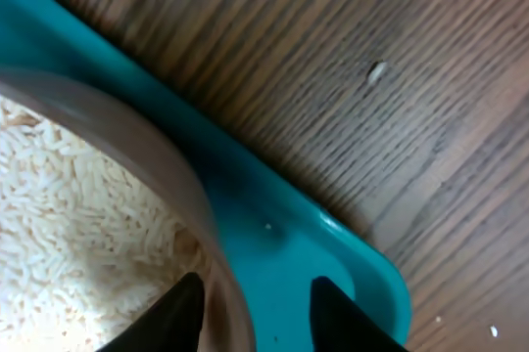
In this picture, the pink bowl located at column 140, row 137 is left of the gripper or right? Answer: left
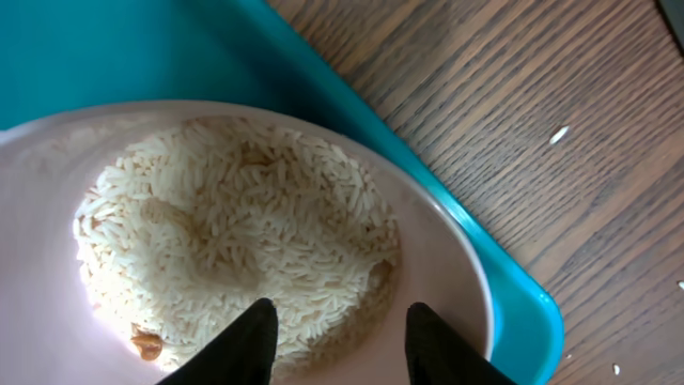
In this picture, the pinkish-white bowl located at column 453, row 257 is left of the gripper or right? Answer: right
